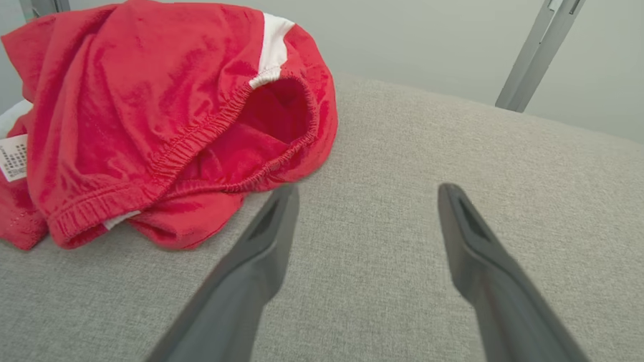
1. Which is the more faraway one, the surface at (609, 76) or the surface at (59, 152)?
The surface at (609, 76).
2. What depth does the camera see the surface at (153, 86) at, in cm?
24.3 cm.
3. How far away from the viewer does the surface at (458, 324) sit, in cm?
21.5 cm.
